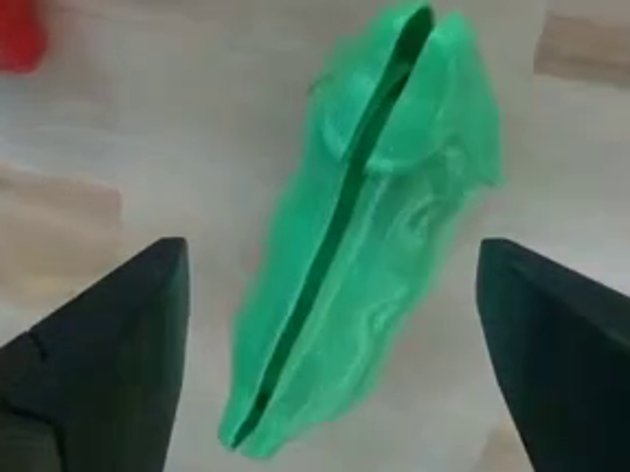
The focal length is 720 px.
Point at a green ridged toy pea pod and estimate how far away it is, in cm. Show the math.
Position in the image: (365, 220)
Edges: (277, 208), (437, 262)
Apparent size = sqrt((437 - 277)^2 + (262 - 208)^2) = 169 px
Physical size: about 2.9 cm
Distance from the camera = focal length * physical size / apparent size = 720 * 2.9 / 169 = 12.4 cm
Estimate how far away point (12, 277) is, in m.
0.19
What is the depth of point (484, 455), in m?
0.17
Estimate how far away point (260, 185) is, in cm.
15.3
